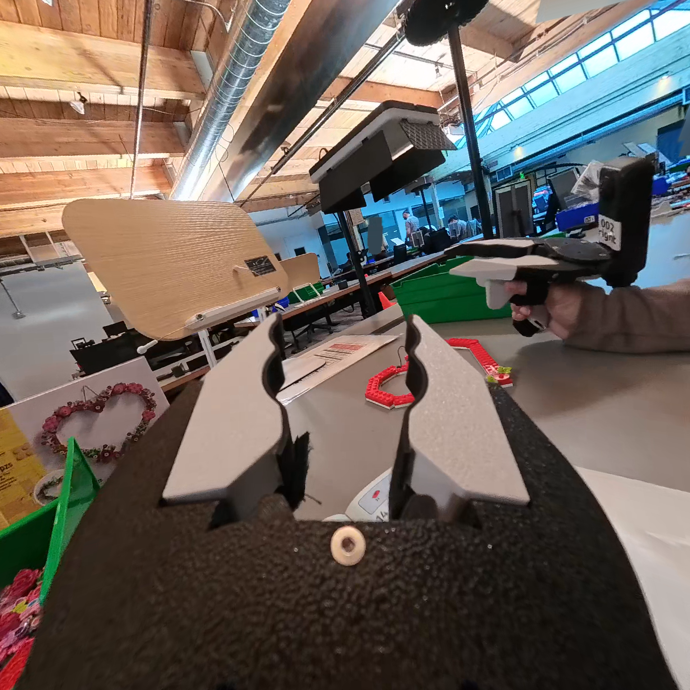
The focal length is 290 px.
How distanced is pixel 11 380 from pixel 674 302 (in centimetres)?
764.6

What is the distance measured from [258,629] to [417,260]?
136.94 inches

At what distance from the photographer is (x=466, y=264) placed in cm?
31.5

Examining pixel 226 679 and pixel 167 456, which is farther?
pixel 167 456

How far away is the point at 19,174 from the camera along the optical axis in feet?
12.864

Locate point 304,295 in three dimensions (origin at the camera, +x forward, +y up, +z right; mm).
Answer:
(2348, 401, -331)

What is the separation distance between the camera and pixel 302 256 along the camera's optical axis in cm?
209.1

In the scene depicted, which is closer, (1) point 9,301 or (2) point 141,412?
(2) point 141,412

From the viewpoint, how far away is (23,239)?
489.4 cm

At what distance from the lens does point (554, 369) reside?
316mm

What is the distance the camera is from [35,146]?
3.168 metres

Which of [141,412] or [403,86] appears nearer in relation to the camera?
[141,412]

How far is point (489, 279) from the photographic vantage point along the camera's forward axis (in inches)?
12.41

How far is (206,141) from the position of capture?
321.5 centimetres

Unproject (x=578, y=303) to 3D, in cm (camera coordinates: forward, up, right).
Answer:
(30.5, 4.3, 24.6)

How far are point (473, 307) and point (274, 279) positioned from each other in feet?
1.349

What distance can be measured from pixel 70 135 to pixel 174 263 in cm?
464.0

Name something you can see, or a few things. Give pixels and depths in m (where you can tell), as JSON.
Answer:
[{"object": "grey table", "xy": [560, 410], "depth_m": 0.253}, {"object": "green bin", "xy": [56, 504]}]
